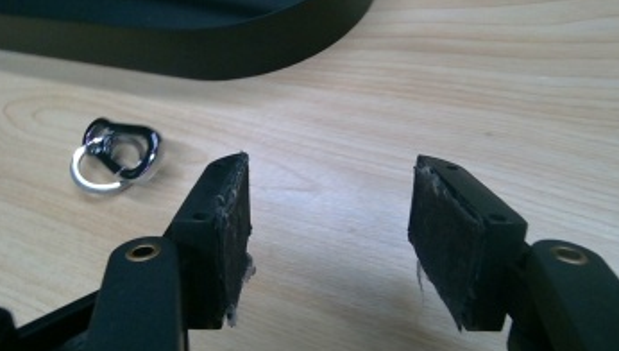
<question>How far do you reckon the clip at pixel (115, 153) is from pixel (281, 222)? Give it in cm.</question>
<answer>8.4</answer>
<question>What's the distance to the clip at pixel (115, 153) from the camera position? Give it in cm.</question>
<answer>16.8</answer>
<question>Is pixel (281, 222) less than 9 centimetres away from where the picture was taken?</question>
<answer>no</answer>
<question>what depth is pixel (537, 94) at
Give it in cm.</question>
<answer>15.6</answer>
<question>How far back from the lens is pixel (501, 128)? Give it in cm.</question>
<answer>15.0</answer>
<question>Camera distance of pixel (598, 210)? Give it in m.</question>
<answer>0.128</answer>
